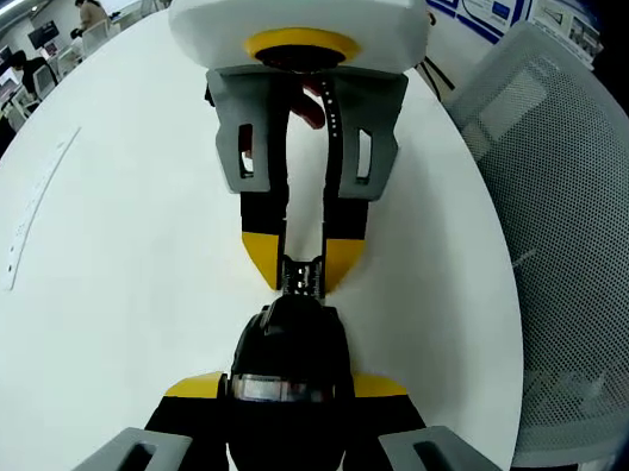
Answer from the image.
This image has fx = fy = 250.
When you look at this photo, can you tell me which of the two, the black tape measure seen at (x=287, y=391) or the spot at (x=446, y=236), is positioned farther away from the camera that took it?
the spot at (x=446, y=236)
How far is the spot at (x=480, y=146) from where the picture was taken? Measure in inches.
9.9 in
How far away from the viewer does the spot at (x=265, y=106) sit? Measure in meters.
0.106 m
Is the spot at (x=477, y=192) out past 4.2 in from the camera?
yes
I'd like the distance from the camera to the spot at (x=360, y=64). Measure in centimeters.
7.3 cm
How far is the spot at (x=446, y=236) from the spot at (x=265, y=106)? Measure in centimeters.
16.9 cm
